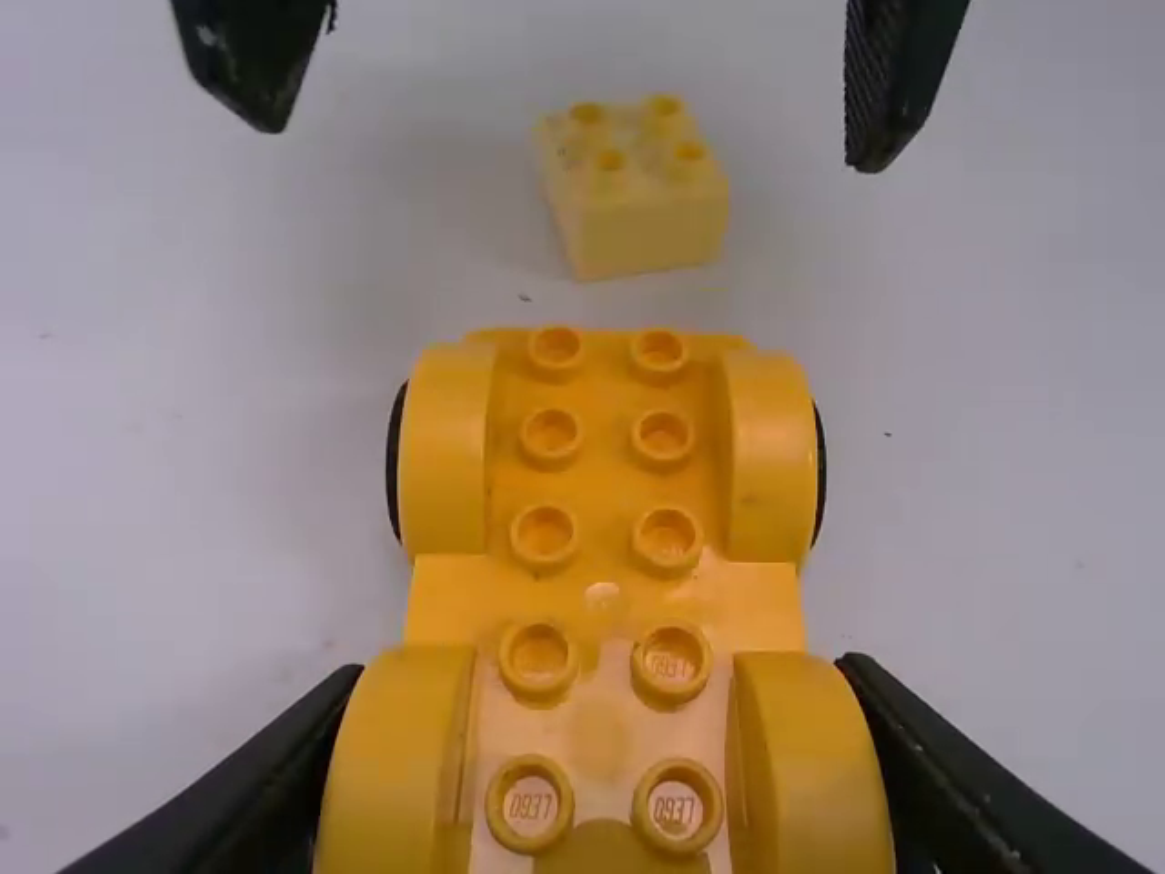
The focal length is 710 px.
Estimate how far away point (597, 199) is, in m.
0.137
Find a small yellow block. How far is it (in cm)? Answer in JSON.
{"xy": [638, 203], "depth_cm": 13.7}
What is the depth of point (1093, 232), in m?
0.170
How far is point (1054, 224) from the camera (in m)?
0.171
